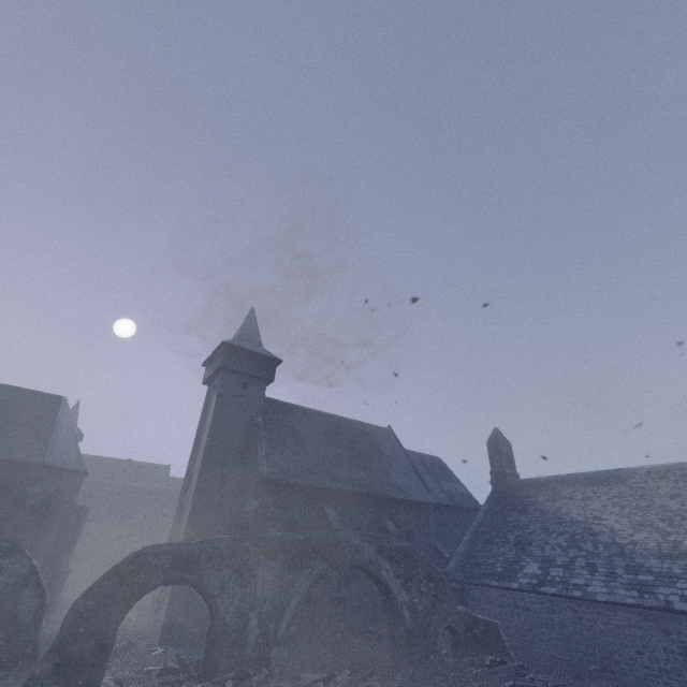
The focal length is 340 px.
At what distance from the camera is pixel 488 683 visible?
41.9 ft

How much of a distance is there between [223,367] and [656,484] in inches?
1007

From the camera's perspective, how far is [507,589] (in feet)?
58.6

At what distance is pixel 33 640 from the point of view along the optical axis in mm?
10336

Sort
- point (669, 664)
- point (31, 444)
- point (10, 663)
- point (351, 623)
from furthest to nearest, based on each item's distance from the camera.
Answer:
point (31, 444) > point (351, 623) > point (669, 664) > point (10, 663)

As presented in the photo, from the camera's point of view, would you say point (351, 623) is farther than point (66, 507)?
No

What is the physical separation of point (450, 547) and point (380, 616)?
768cm

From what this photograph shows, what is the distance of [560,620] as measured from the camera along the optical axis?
15.8m

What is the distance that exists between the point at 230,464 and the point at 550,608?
17.7 m

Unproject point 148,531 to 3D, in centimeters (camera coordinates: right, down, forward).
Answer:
(-1916, 1853, 3378)

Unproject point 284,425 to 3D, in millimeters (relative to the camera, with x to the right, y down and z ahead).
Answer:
(-3933, 5521, 23094)

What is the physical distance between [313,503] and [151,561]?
9388 mm

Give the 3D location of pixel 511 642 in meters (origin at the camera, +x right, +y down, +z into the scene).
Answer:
(8.36, 14.88, 17.09)

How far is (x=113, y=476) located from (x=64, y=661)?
44.6 metres

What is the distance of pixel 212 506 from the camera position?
60.7ft

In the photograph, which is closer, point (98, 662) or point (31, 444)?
point (98, 662)

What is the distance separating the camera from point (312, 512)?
19125 millimetres

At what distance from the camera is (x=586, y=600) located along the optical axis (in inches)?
596

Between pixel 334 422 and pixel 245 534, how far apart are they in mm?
11854

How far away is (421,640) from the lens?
49.1ft

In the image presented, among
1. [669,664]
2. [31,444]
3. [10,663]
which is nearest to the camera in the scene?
[10,663]

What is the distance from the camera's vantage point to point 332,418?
27.1 m
